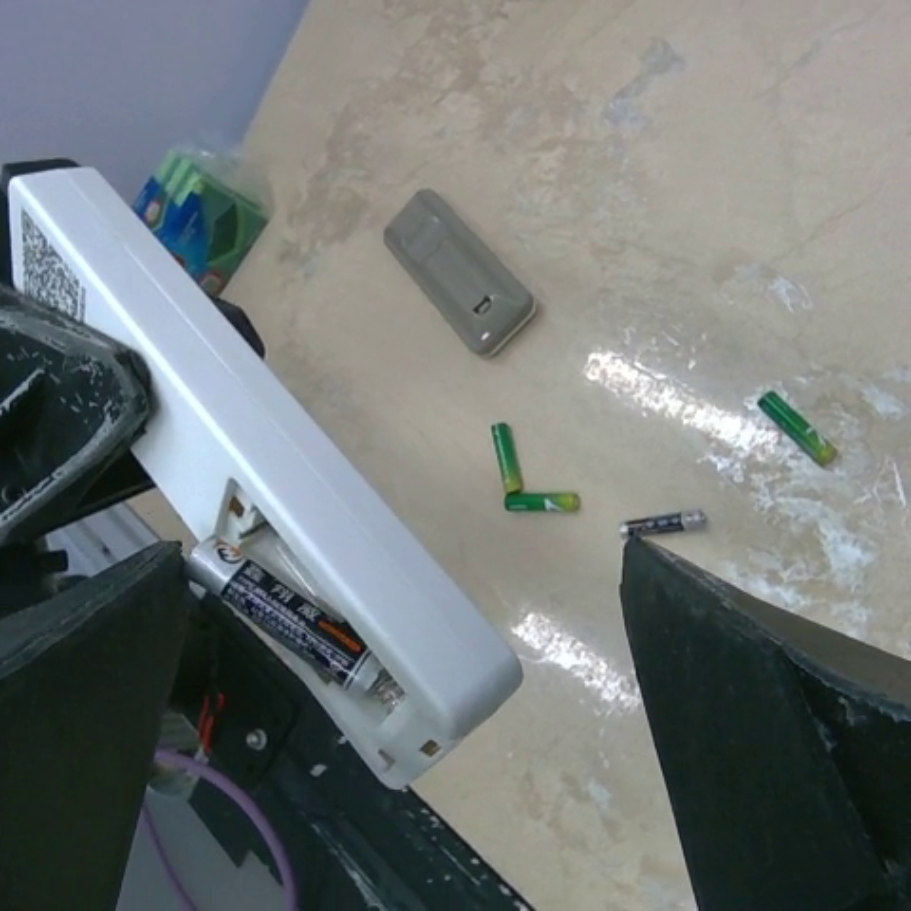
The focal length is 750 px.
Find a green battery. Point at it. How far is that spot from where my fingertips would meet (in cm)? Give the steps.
Where the fingertips would meet: at (402, 557), depth ~ 14.9 cm
Green battery: at (777, 409), depth ~ 36.4 cm
Ahead = object depth - fingertip depth = 36.4 - 14.9 = 21.5 cm
Right of the fingertips ~ 18.1 cm
Down from the fingertips ~ -4.6 cm
Distance = sqrt(ahead**2 + right**2 + down**2) = sqrt(21.5**2 + 18.1**2 + (-4.6)**2) = 28.5 cm
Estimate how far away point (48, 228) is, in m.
0.154
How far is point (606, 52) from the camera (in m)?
0.465
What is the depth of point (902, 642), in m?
0.323
